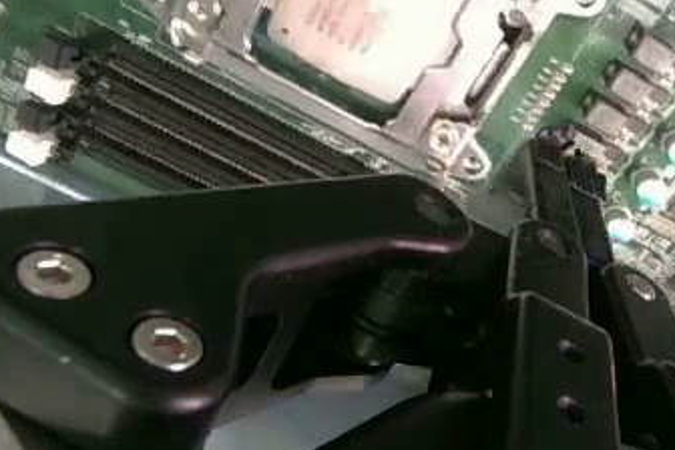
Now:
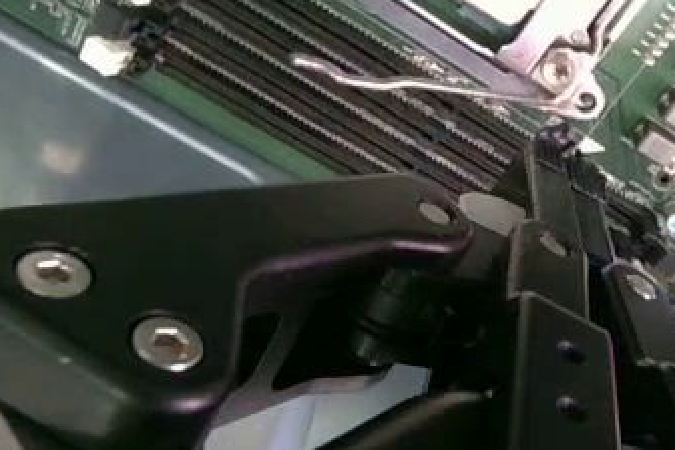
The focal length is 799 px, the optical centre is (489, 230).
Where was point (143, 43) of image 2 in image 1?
[64, 133]
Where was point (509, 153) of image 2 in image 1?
hidden
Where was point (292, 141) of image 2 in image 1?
hidden
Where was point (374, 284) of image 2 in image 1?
on the gripper
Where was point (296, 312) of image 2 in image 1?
on the gripper
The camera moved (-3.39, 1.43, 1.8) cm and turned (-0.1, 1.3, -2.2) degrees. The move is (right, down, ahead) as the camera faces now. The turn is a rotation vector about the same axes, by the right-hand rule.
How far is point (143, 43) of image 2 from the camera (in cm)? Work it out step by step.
In image 1: (64, 133)
Lens distortion: small
Corrected for the turn = (64, 133) rotated by (0.1, -1.3, 2.2) degrees = (44, 114)
Disparity in x = 44 − 143 = -99 px
Pixels from centre = 44 − 489 = -445 px
Depth = (focal length × move right − pixels from centre × move ahead) / disparity = (799 × (-3.39) − (-445) × 1.8) / (-99) = (-2708.61 − (-801)) / (-99) = -1907.61 / (-99) = 19.3 cm
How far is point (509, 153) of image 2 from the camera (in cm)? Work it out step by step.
In image 1: hidden, so can't triangulate
Depth by eye ≈ 21.2 cm
